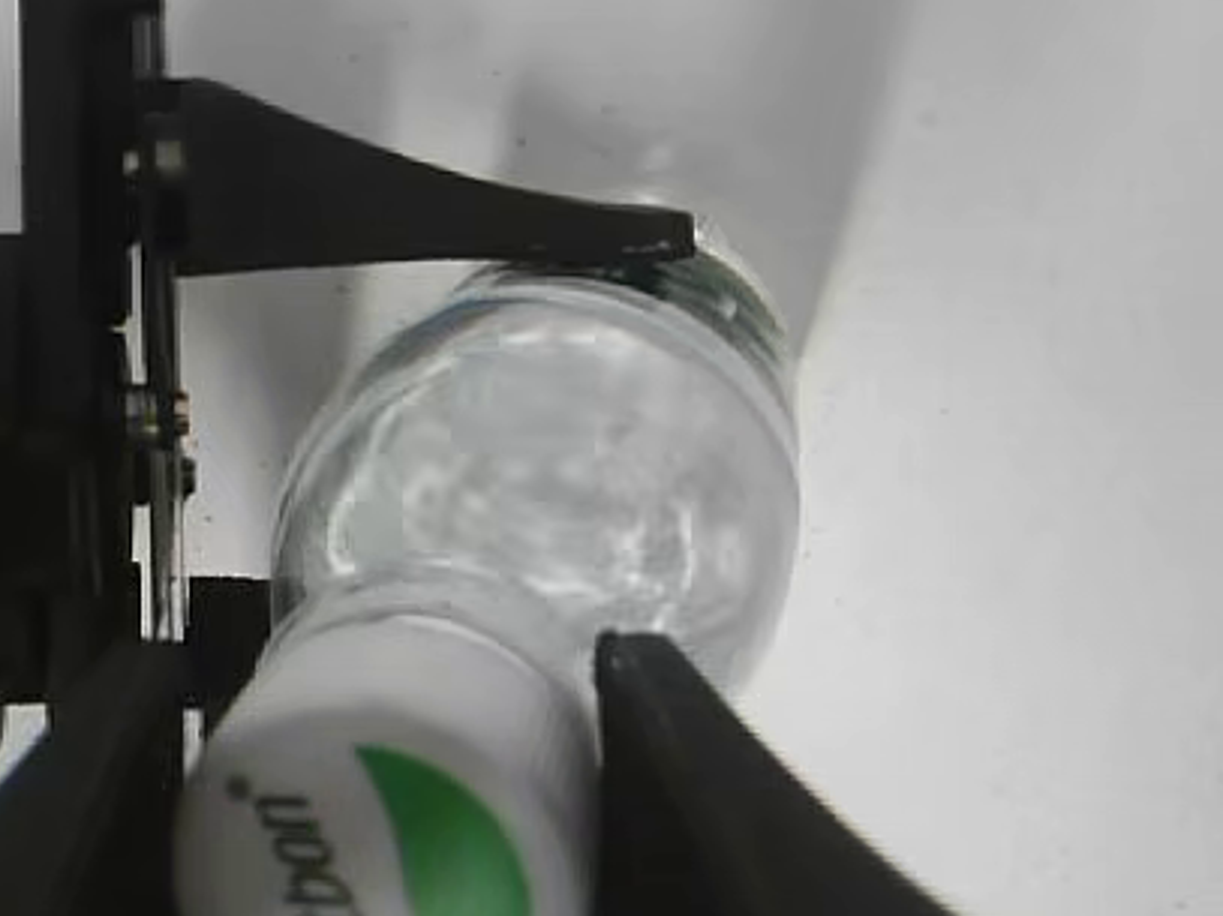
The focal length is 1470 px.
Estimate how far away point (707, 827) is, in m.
0.087
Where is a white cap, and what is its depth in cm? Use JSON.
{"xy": [386, 833], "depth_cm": 10.3}
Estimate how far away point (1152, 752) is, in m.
0.266
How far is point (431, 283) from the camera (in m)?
0.276
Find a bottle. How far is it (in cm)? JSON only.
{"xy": [560, 470], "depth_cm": 16.4}
